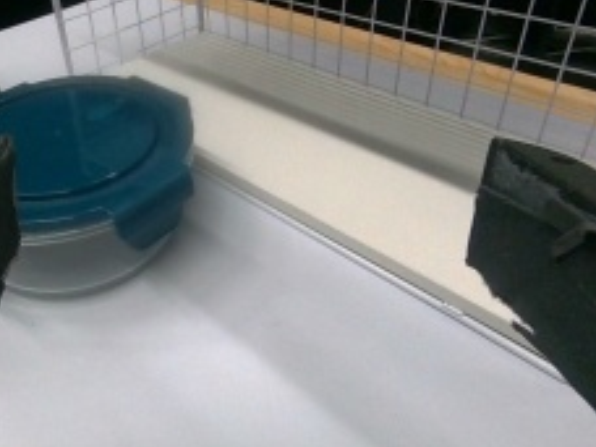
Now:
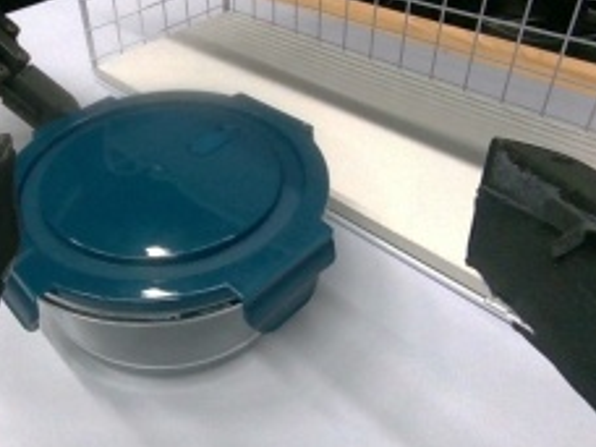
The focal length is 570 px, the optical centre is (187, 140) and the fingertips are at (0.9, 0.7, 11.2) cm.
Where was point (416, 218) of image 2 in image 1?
[381, 228]
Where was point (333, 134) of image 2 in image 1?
[302, 149]
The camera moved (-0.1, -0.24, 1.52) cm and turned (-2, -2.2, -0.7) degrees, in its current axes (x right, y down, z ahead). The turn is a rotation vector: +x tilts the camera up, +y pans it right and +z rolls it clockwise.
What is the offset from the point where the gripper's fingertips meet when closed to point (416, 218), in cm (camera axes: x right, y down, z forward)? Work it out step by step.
In image 1: (381, 228)
Lens distortion: small, but the parallax is too slight for a reliable depth
Depth ≈ 29.4 cm
Right of the camera = (x - centre x) * depth / focal length = (416 - 187) * 29.4 / 570 = 11.8 cm
Down from the camera = (y - centre y) * depth / focal length = (218 - 140) * 29.4 / 570 = 4.0 cm
From the fingertips = (right, down, depth) - fingertips = (11.8, 4.0, 29.4) - (0.9, 0.7, 11.2) = (10.9, 3.3, 18.2) cm
Between the fingers? no
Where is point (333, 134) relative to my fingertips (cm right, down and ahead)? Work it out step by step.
In image 1: (302, 149)
Lens distortion: small
With the camera's turn undone = (302, 149) rotated by (2, 2.2, 0.7) degrees = (325, 131)
Shift in x = 325 - 333 = -8 px, too small to triangulate
Depth ≈ 36.2 cm
Right of the camera = (x - centre x) * depth / focal length = (333 - 187) * 36.2 / 570 = 9.3 cm
Down from the camera = (y - centre y) * depth / focal length = (134 - 140) * 36.2 / 570 = -0.4 cm
From the fingertips = (right, down, depth) - fingertips = (9.3, -0.4, 36.2) - (0.9, 0.7, 11.2) = (8.4, -1.1, 25.0) cm
Between the fingers? no
